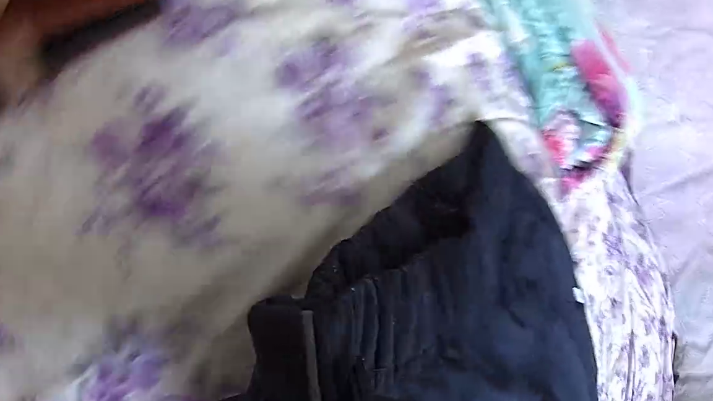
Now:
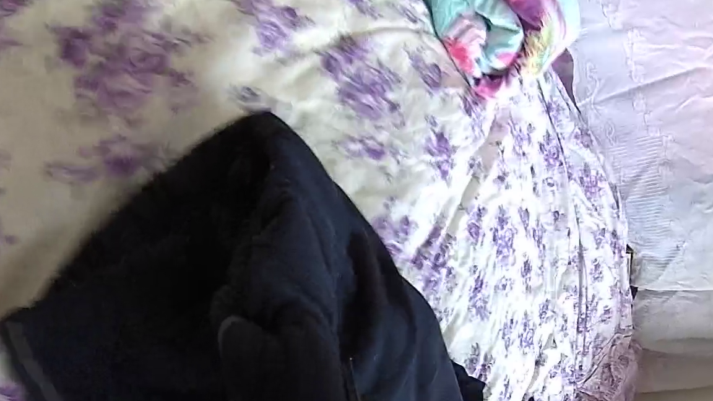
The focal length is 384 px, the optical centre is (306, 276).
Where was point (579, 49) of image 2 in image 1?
[640, 143]
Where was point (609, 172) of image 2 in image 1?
[661, 261]
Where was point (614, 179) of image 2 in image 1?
[665, 268]
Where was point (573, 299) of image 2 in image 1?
[622, 384]
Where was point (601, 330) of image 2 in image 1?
out of view
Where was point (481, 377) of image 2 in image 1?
out of view
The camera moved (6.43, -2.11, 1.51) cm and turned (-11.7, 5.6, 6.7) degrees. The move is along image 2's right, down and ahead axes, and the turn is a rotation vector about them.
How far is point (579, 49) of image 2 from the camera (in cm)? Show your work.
Same point in image 1: (640, 143)
Lens distortion: too large to triangulate
Depth ≈ 48.2 cm
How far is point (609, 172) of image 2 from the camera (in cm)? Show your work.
Same point in image 1: (661, 261)
Lens distortion: too large to triangulate
Depth ≈ 55.8 cm
